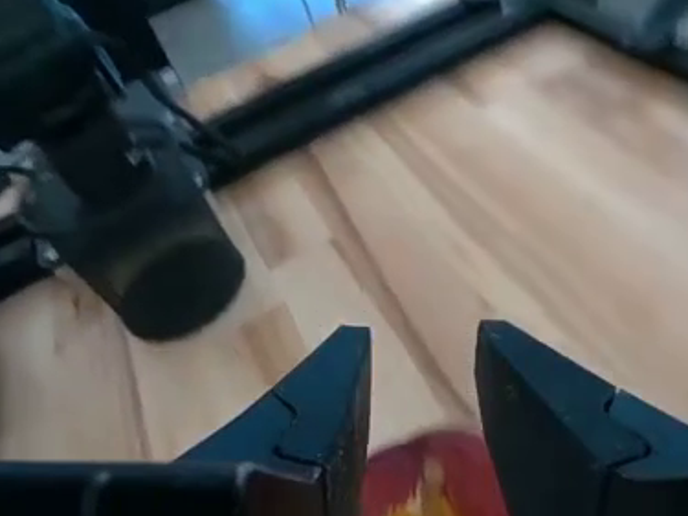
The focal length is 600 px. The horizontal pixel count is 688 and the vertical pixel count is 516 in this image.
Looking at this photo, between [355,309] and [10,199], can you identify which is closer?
[355,309]

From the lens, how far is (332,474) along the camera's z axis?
0.063 m

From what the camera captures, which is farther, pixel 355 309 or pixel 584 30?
pixel 584 30

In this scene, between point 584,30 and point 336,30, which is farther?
point 336,30

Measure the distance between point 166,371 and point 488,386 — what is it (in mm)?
278

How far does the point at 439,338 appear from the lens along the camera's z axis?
1.000 ft

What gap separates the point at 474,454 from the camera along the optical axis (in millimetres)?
177

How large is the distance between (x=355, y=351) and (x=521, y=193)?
0.976 ft

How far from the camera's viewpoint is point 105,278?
338 mm

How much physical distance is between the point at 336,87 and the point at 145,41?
1.431 ft

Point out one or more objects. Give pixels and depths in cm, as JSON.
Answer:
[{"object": "apple", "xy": [424, 498], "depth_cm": 17.3}]

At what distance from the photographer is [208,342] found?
349mm

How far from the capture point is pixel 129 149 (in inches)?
13.77

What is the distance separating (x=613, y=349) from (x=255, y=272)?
8.38 inches

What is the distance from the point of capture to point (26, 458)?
1.077ft

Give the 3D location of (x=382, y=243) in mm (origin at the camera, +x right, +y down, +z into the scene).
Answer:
(24, -9, 364)

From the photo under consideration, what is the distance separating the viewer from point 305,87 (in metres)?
0.502

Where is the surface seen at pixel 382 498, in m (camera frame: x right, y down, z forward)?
(0.012, 0.072, 0.179)
